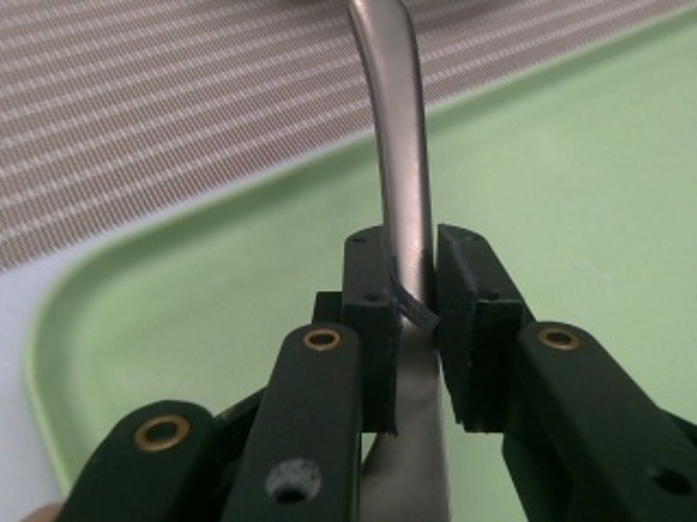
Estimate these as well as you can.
what is distance of the spot at pixel (279, 299) to the camera

6.1 inches

The spot at pixel (395, 122) from the spot at pixel (22, 94), distance?

6.4 inches

Report the point-to-point distance between the spot at pixel (621, 405) and the spot at pixel (31, 70).

9.1 inches

How far away does the spot at pixel (22, 94) sit from the point where this was shot?

7.3 inches

Is the camera closer to the spot at pixel (395, 122) than to the spot at pixel (40, 59)?

yes

How far does the camera sit from the spot at pixel (634, 209)?

7.5 inches

So which is further, the spot at pixel (621, 405) or the spot at pixel (31, 70)?

the spot at pixel (31, 70)

How far is the spot at pixel (40, 59) located from the spot at pixel (279, 299)?

5.7 inches

